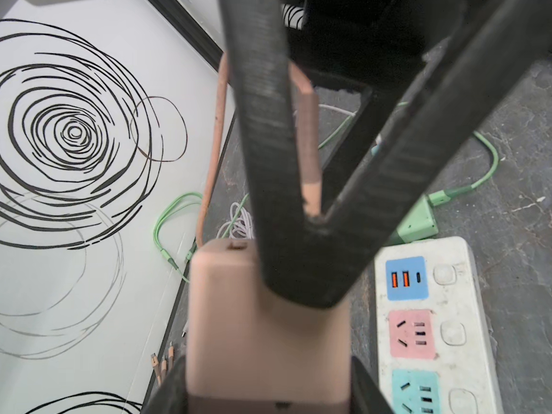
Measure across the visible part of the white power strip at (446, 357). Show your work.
Real size ≈ 8.1 cm
Edge pixels: (379, 370), (490, 349)
Size in the image = √((490 - 379)² + (370 - 349)²) = 113 px
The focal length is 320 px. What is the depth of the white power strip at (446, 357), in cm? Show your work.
Depth = focal length × real size / size in the image = 320 × 8.1 / 113 = 22.9 cm
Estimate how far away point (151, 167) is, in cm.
57.9
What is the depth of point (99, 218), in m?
0.50
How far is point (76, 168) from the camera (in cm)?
49.0
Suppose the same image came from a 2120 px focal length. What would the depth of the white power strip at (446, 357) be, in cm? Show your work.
Depth = focal length × real size / size in the image = 2120 × 8.1 / 113 = 152.0 cm
